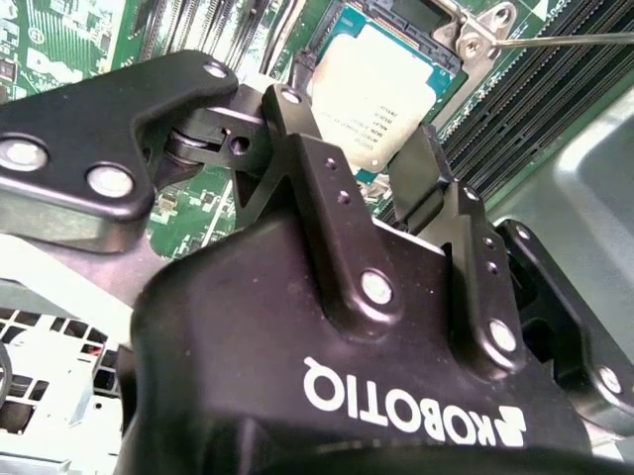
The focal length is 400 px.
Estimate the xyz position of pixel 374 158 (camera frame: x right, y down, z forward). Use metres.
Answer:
(0.021, -0.029, 0.145)

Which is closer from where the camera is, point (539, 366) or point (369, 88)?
point (539, 366)

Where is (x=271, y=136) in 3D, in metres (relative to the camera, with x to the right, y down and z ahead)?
(-0.011, -0.025, 0.099)

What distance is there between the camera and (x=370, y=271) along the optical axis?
0.212 ft

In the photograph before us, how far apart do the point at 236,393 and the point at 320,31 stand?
0.125m

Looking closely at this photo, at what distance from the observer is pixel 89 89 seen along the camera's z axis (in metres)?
0.071

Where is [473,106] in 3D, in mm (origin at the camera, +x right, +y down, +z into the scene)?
(62, -52, 156)

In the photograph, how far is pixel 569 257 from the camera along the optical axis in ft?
0.499

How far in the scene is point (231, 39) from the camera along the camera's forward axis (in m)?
0.136

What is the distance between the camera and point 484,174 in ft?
0.579

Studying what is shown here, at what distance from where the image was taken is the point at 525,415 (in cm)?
6.6

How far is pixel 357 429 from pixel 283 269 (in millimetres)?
26

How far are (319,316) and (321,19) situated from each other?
0.368ft

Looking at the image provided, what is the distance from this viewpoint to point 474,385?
0.215 ft

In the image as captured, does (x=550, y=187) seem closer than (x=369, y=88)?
No

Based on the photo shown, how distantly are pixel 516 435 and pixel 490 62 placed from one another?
129mm

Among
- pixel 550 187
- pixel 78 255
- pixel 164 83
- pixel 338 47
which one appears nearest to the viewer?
pixel 78 255

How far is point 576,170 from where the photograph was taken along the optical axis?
165mm

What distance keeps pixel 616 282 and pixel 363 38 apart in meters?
0.120

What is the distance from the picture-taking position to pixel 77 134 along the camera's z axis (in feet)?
0.205

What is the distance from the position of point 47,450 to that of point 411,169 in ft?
0.732

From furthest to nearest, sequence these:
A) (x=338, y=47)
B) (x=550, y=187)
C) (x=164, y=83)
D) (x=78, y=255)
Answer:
(x=550, y=187)
(x=338, y=47)
(x=164, y=83)
(x=78, y=255)
